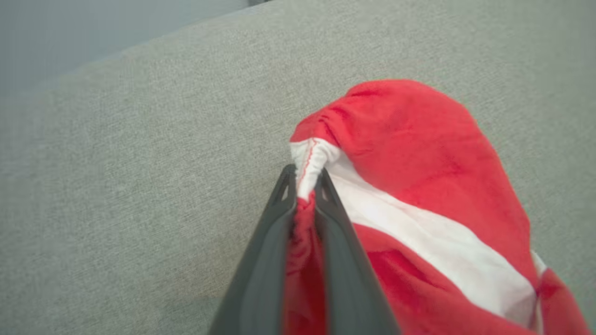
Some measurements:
**Can you tell if the point at [93, 284] is closer to the camera than the point at [138, 12]?**
Yes.

**what is distance of the point at [227, 137] to the camera**
About 7.1 in.

**Can you measure the point at [187, 196] to the point at [93, 284]?**
About 3.3 in.

**Camera distance of the point at [163, 294]?**
About 5.7 in.

